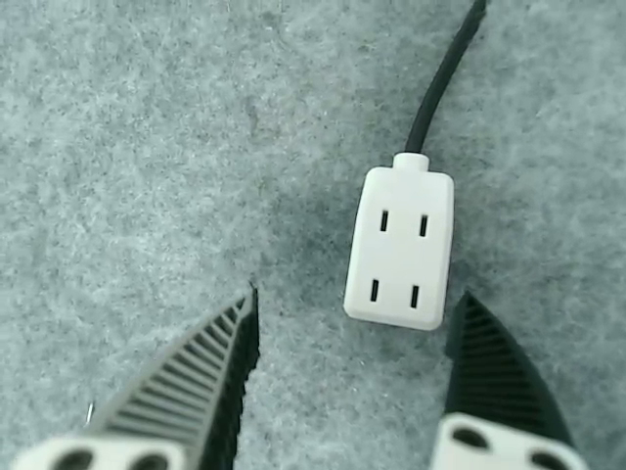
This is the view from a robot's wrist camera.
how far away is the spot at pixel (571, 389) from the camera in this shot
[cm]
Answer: 14
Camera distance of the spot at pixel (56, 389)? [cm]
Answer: 18
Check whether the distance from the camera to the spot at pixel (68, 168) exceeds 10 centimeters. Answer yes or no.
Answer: yes
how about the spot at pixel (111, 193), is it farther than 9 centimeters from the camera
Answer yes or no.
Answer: yes
